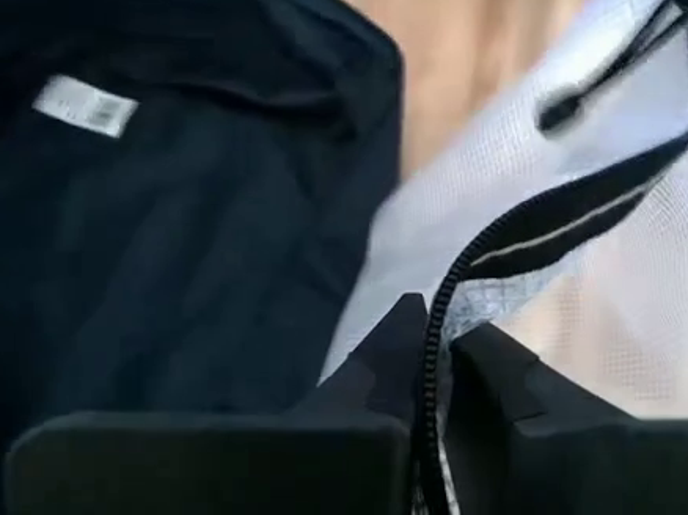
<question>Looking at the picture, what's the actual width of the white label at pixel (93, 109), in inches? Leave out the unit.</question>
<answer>1.2</answer>
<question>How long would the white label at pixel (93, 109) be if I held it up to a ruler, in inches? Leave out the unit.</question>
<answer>2.5</answer>
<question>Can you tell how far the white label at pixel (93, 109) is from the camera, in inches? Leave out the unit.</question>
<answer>14.1</answer>
